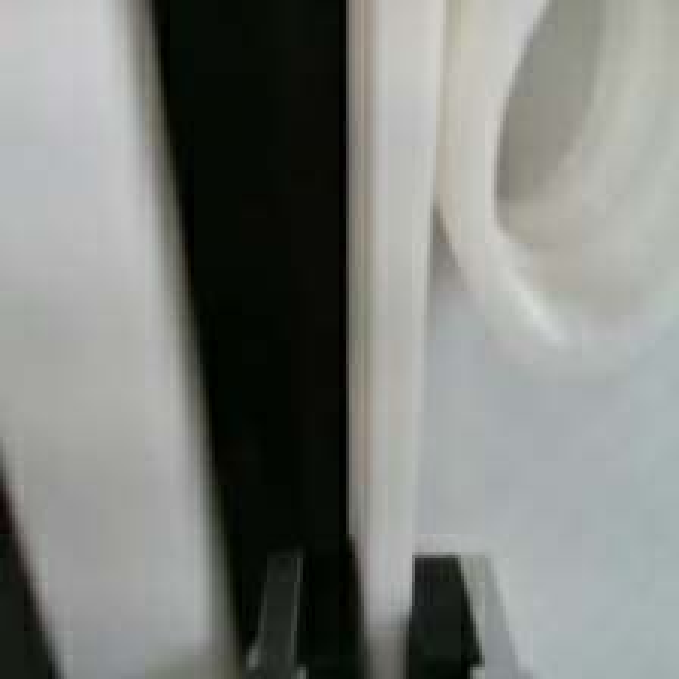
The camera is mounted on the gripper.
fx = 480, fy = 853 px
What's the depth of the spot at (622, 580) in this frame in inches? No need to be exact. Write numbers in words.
six inches
